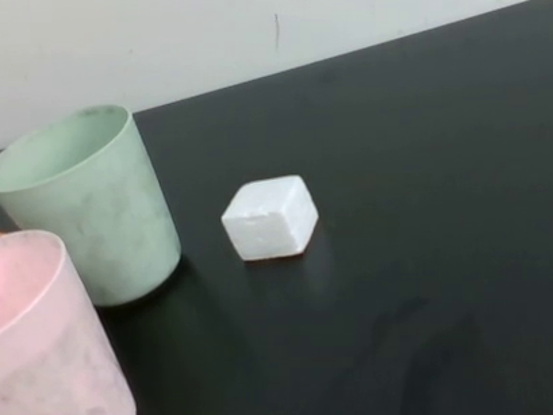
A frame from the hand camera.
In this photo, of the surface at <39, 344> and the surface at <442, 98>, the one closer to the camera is the surface at <39, 344>.
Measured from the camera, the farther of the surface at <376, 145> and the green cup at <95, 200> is the surface at <376, 145>.
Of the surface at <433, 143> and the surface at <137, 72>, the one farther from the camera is the surface at <137, 72>.
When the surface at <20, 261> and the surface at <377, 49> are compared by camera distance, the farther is the surface at <377, 49>.
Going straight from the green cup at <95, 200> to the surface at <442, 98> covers 8.2 inches.
